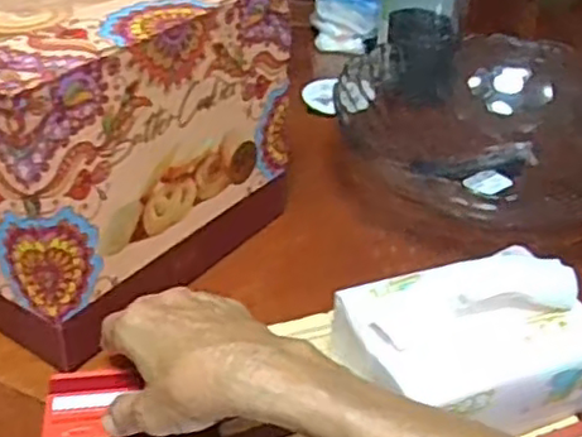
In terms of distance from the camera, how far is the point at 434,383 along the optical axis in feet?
1.356

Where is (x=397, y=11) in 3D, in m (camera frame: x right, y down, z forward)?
(0.104, -0.202, 0.781)

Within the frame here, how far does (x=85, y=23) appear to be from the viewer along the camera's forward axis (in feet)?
1.505

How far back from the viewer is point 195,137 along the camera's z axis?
0.511 metres

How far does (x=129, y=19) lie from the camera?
1.517 feet

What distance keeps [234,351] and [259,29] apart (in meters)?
0.245

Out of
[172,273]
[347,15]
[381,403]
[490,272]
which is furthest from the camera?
[347,15]

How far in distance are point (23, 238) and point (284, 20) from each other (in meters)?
0.232

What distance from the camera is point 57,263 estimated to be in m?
0.444

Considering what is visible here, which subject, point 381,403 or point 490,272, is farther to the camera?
point 490,272

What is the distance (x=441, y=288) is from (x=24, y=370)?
0.264 m

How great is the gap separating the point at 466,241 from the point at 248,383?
1.021ft

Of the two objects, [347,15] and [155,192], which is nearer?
[155,192]

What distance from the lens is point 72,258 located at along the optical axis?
0.453m

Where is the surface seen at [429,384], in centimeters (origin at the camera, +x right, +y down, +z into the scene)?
(7.3, 8.8, 41.2)

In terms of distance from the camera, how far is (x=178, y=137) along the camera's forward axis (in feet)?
1.628

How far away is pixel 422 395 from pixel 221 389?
112 mm

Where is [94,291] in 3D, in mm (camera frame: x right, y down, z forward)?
(-121, 45, 479)

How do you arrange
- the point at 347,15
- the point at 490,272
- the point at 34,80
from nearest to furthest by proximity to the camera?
the point at 34,80, the point at 490,272, the point at 347,15

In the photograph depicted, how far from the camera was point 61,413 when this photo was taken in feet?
1.507

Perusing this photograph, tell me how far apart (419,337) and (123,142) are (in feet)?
0.660

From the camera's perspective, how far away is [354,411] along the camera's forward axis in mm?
345

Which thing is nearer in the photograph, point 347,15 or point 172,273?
point 172,273
